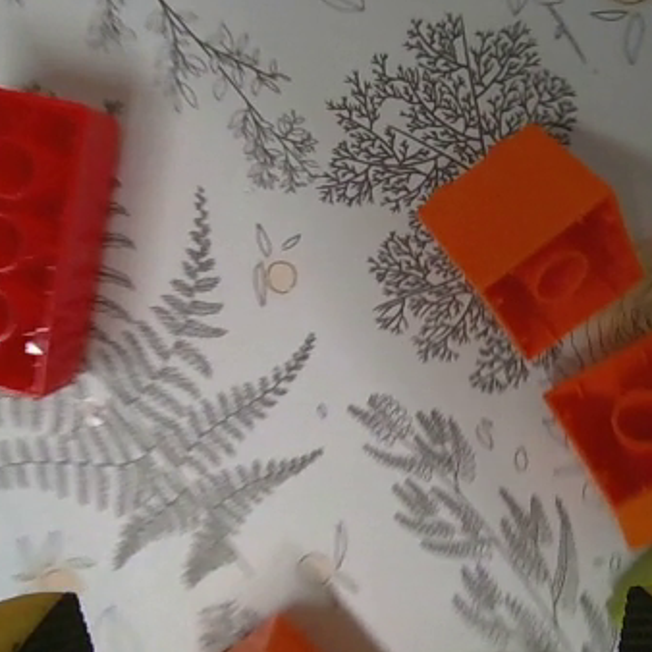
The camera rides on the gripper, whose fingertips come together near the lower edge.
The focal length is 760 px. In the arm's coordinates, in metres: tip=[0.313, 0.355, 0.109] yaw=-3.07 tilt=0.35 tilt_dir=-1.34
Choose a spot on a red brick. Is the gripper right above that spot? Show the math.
Red brick: at (12, 236)
Going straight down, the gripper lands at: (373, 451)
Gap right in the image ≈ -0.075 m
Gap up in the image ≈ 0.053 m
Image right, in the arm's axes = (cos(yaw), sin(yaw)) = (cos(-3.07), sin(-3.07)) = (-0.997, -0.072)
Image up, in the arm's axes = (-sin(yaw), cos(yaw)) = (0.072, -0.997)
Move = gap right × image right + gap up × image up = -0.075 × (-0.997, -0.072) + 0.053 × (0.072, -0.997) = (0.079, -0.047) m
Goal = tip + move = (0.313, 0.355) + (0.079, -0.047) = (0.392, 0.308) m
Distance to move = √(0.079² + (-0.047)²) = 0.092 m
Lined up (within 0.02 m)? 0.092 ≥ 0.02, so no
